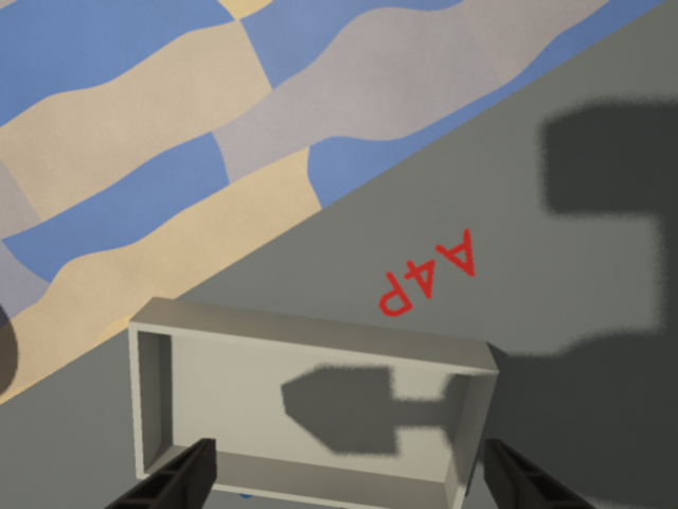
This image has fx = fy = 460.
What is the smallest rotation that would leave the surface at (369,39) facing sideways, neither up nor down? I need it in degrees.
About 90°.
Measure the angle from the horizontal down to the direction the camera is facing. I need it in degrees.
About 69°.
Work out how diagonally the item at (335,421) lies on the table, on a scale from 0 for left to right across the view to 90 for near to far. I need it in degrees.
About 6°.
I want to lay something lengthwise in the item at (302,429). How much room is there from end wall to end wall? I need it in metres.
About 0.125m.
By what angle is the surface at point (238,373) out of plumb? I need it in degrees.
About 90°.
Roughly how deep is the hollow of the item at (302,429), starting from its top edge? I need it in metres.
About 0.017m.
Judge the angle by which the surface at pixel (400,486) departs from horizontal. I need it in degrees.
About 90°.
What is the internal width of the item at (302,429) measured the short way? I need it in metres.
About 0.067m.
